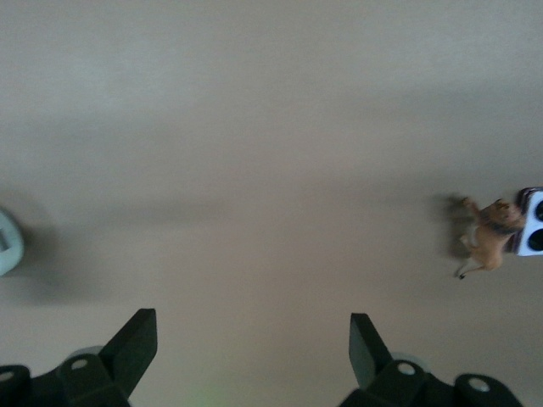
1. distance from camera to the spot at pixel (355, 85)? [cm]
That's 35.8 cm.
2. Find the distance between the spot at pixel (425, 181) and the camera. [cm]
Somewhere near 39.4 cm.
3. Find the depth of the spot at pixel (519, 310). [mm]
The camera is 454 mm from the spot at pixel (519, 310).
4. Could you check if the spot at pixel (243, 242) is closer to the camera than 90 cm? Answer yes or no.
yes
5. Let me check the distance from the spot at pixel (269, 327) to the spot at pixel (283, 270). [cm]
About 9.8 cm apart.
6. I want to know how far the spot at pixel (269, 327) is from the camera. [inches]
Looks like 18.8 in.
